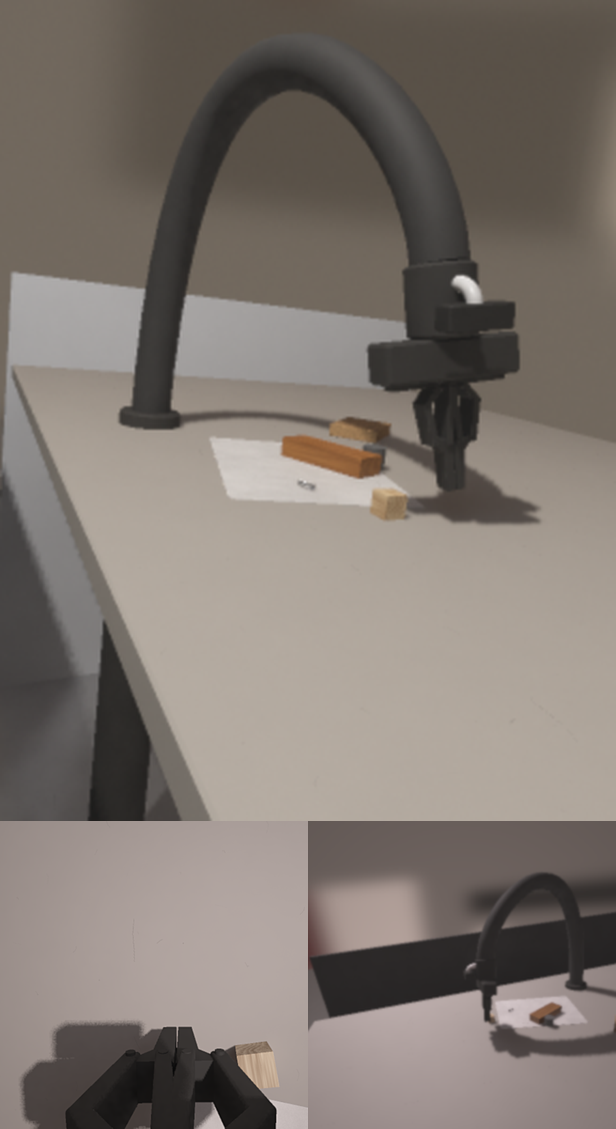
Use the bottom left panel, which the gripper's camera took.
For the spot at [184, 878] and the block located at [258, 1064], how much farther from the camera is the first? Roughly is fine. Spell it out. four centimetres
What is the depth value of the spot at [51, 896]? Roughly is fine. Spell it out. twenty-two centimetres
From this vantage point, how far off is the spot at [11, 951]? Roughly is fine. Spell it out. twenty-four centimetres
